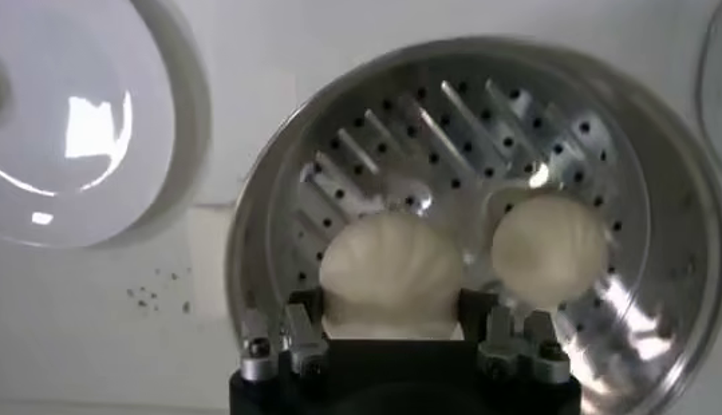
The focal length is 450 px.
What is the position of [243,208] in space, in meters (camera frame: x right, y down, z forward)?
(-0.070, 0.000, 0.267)

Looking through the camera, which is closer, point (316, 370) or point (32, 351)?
point (316, 370)

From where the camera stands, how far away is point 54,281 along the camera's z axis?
21.59 inches

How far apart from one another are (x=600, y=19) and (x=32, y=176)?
617mm

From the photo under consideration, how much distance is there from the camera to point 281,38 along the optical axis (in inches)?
17.27

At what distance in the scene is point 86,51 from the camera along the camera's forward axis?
0.450m

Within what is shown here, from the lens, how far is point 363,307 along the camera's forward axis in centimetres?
22.4

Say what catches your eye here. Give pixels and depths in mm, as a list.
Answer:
- baozi [391, 275]: 225 mm

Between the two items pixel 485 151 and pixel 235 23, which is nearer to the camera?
pixel 485 151

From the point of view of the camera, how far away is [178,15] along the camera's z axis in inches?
17.27

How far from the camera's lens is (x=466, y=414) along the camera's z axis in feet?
0.428

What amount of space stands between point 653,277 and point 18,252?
2.170ft

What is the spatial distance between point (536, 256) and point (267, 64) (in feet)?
1.037

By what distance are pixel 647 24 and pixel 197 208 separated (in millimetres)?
432

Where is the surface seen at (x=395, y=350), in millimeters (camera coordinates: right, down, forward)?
(13, 53, 165)

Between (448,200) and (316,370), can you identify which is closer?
(316,370)

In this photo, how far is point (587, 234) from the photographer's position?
0.286 metres

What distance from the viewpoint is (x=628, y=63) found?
16.53 inches
